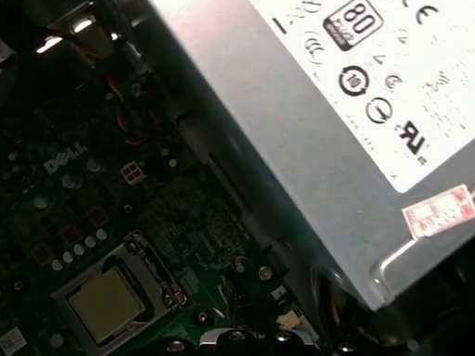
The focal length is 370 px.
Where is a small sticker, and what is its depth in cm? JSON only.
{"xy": [450, 208], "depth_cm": 7.7}
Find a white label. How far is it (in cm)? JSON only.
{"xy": [388, 29], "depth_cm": 8.0}
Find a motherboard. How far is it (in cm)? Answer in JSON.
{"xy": [88, 245], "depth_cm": 20.4}
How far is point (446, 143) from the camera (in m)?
0.078
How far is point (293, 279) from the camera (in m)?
0.222
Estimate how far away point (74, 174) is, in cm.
21.1
